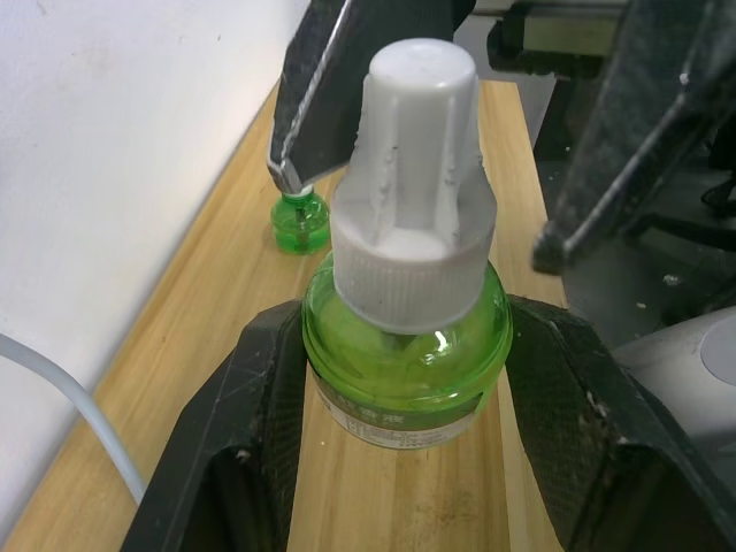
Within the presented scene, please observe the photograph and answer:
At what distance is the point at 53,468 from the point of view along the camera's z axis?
24.0 cm

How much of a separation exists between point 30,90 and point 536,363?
0.26 metres

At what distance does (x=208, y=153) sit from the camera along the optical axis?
39.7 cm

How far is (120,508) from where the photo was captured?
22.4 centimetres

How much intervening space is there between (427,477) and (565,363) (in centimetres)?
18.9

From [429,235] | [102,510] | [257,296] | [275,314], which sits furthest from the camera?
[257,296]

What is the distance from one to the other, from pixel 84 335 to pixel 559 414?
0.907ft

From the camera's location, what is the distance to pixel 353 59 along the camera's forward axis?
6.7 centimetres

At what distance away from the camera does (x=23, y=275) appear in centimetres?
22.1

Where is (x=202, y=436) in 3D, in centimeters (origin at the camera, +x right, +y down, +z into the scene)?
(-2.1, 2.1, 5.9)

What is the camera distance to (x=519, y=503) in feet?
0.73

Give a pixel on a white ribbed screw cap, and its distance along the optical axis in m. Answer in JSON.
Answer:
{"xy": [420, 151], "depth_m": 0.056}

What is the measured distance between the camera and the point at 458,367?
7.5 centimetres

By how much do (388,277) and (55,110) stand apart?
0.25 meters

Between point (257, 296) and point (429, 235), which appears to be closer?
point (429, 235)

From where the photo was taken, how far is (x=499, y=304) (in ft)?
0.27

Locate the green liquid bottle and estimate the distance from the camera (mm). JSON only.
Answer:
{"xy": [406, 344], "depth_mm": 72}

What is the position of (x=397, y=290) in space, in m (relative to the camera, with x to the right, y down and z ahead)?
(0.005, 0.002, 0.064)

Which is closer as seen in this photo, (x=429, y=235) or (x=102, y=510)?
(x=429, y=235)
